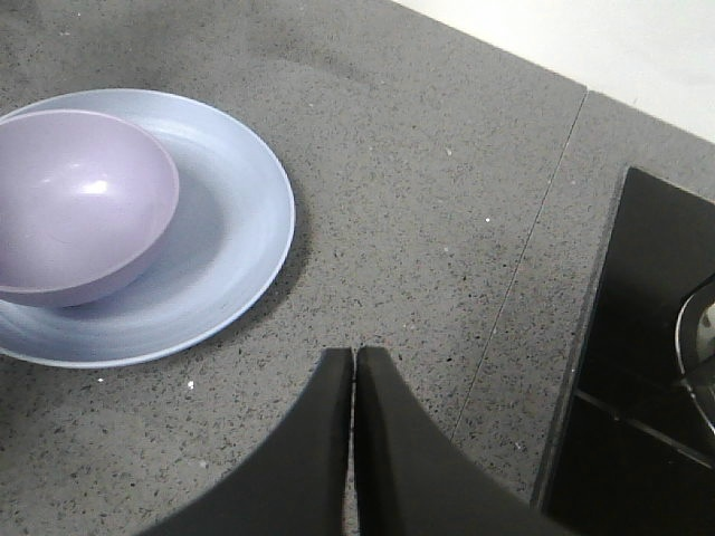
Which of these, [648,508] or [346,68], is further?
[346,68]

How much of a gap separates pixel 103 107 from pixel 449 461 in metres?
0.419

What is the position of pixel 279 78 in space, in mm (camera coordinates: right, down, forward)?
(-73, -159, 497)

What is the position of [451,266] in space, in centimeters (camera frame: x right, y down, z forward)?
(6.6, 0.9, 40.2)

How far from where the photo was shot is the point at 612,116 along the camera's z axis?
56.3 cm

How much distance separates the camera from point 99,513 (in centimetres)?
26.5

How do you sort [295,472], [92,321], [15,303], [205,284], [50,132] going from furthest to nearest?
[50,132] → [205,284] → [92,321] → [15,303] → [295,472]

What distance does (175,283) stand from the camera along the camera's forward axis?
336 millimetres

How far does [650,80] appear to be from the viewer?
0.564 m

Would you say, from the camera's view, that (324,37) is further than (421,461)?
Yes

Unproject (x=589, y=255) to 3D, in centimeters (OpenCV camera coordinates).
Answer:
(18.0, 0.0, 43.9)

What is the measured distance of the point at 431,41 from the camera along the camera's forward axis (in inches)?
23.03

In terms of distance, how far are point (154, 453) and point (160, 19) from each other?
407 millimetres

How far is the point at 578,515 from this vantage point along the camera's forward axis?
30.7cm

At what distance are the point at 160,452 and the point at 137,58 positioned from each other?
0.344 meters

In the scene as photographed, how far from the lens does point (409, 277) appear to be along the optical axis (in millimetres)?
387

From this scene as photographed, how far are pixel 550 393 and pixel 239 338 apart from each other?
0.198 meters

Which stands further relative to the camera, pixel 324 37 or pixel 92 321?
pixel 324 37

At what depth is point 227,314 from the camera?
0.327m

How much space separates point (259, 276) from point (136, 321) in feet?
0.247

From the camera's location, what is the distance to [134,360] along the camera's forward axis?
29.0 cm

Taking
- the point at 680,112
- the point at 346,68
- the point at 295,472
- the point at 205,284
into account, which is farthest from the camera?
the point at 680,112

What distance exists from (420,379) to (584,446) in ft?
0.343
